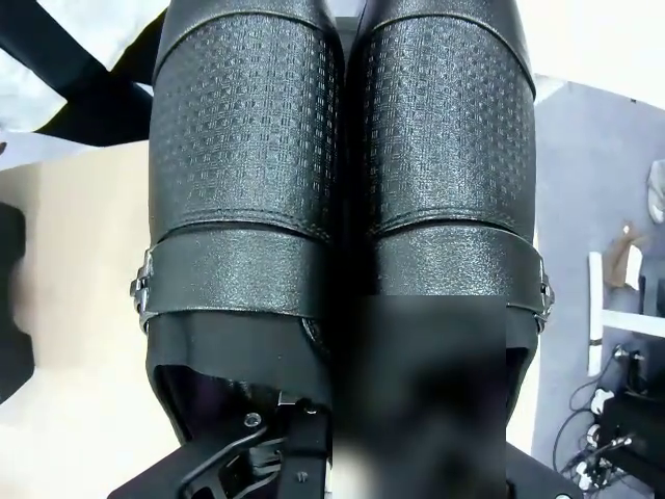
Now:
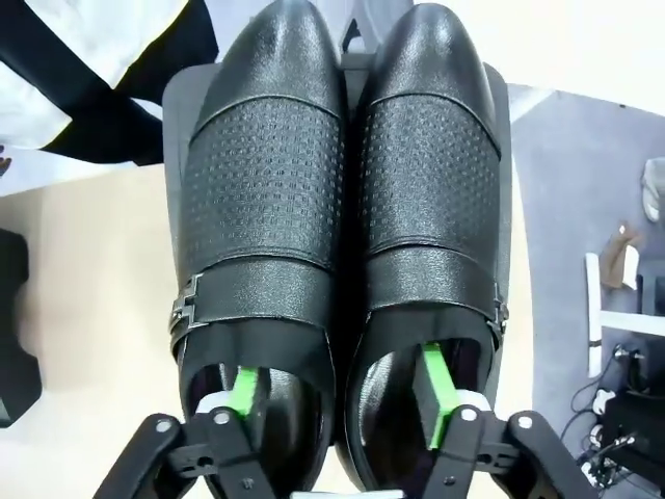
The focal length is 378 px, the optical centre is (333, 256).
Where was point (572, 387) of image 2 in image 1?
[571, 385]
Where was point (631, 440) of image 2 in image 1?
[628, 441]
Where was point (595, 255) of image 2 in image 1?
[599, 253]
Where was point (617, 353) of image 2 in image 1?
[617, 354]
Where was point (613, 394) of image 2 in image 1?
[612, 394]
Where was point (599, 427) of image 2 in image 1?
[596, 427]
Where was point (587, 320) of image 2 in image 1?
[588, 318]
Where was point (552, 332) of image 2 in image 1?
[553, 329]
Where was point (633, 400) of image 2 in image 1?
[631, 401]
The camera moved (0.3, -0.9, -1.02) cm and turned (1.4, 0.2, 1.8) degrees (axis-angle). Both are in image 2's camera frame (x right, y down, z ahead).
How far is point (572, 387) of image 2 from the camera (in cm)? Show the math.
Same point in image 1: (571, 385)
Lens distortion: too large to triangulate
Depth ~ 121.0 cm
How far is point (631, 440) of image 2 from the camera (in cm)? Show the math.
Same point in image 1: (628, 441)
Lens distortion: too large to triangulate
Depth ~ 94.4 cm
